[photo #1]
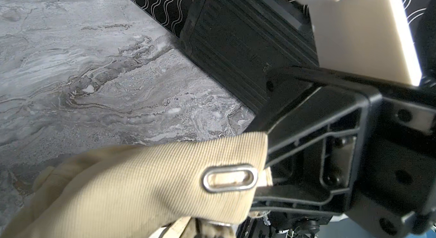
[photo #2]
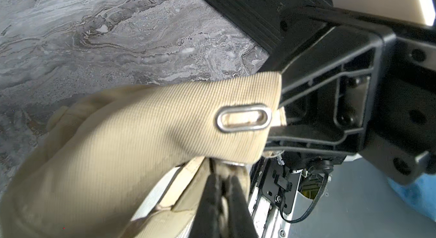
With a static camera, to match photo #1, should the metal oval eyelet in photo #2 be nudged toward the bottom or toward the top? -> toward the bottom
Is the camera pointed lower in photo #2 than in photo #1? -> yes
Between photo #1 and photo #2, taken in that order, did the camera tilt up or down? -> down
